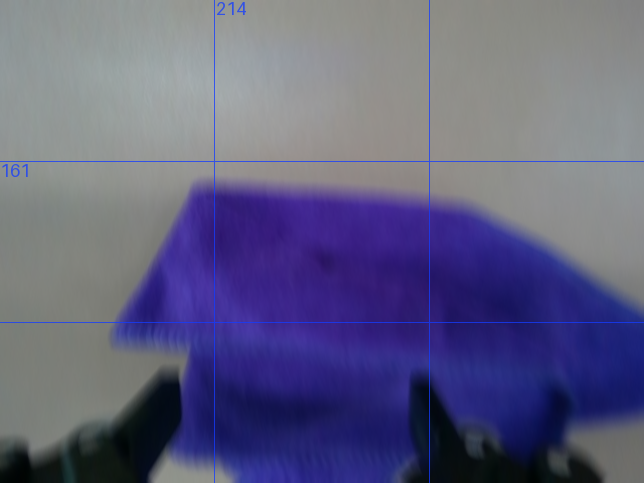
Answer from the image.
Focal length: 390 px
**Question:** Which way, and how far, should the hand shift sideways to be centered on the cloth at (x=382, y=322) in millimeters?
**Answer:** Something like 33 millimetres to the right.

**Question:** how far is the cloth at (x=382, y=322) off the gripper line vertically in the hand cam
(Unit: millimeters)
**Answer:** I'd say 30 millimetres up.

